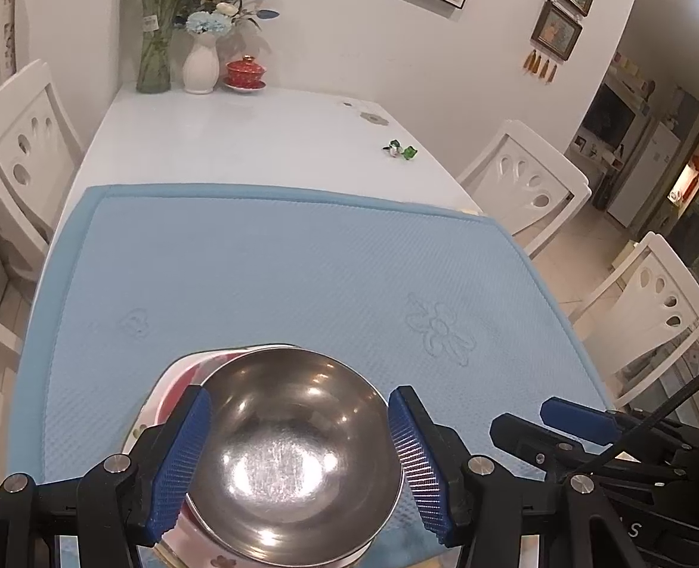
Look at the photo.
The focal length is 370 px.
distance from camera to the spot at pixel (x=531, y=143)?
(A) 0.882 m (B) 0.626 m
(A) 0.882 m
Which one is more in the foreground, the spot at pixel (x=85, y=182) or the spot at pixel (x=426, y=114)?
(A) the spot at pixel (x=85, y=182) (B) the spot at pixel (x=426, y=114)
(A) the spot at pixel (x=85, y=182)
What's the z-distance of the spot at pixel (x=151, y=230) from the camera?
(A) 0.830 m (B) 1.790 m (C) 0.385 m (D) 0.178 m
(C) 0.385 m
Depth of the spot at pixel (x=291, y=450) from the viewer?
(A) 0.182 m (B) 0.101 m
(A) 0.182 m
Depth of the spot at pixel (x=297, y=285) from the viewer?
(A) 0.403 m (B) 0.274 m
(A) 0.403 m
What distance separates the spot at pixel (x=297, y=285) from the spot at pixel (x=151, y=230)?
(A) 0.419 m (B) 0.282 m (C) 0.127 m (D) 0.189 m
(D) 0.189 m
